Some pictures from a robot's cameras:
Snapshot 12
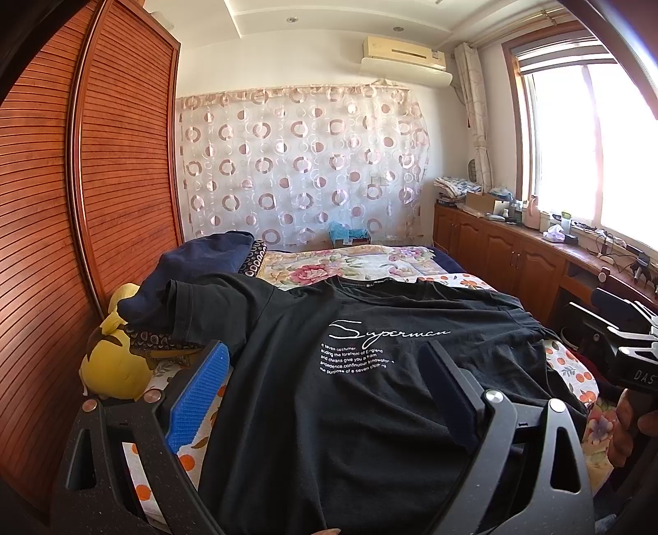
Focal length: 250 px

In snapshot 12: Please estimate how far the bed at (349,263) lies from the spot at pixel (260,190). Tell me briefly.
They're about 1.14 m apart.
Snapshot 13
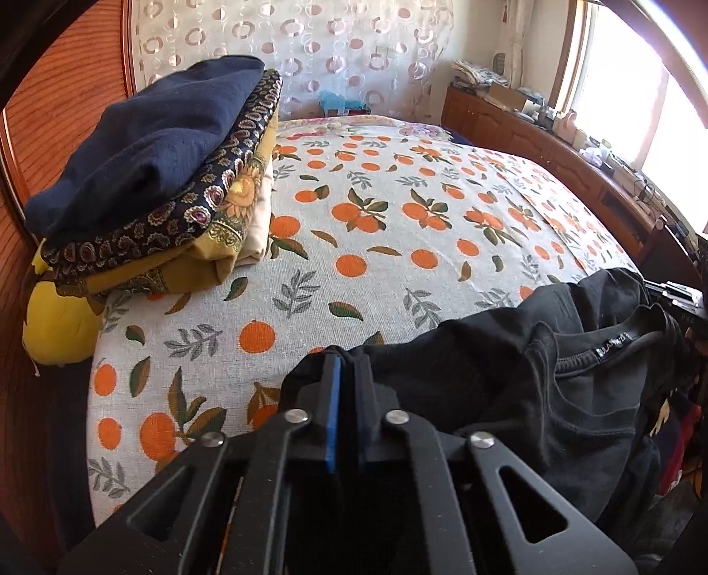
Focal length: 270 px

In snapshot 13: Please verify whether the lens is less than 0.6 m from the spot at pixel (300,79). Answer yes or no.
No
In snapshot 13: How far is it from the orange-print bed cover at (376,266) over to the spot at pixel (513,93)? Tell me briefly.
Somewhere around 1.98 m.
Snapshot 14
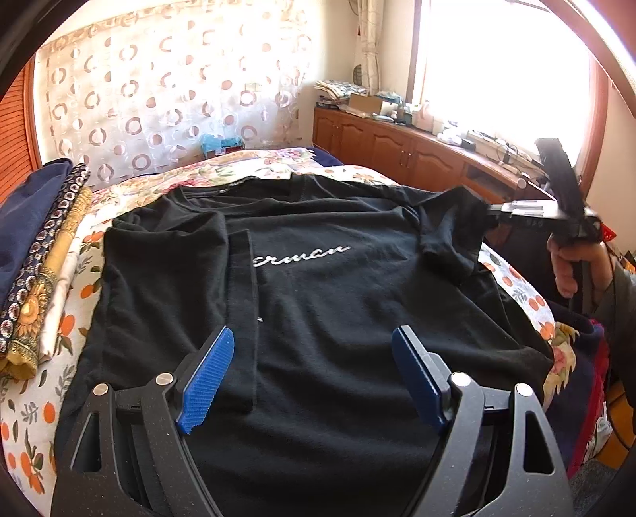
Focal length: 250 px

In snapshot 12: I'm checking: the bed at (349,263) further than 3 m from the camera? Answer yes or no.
No
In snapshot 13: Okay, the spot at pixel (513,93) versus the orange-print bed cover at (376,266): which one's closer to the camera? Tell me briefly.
Going with the orange-print bed cover at (376,266).
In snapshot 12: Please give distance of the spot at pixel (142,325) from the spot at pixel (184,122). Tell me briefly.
The distance is about 2.21 m.
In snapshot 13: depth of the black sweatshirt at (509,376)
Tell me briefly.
About 0.11 m.
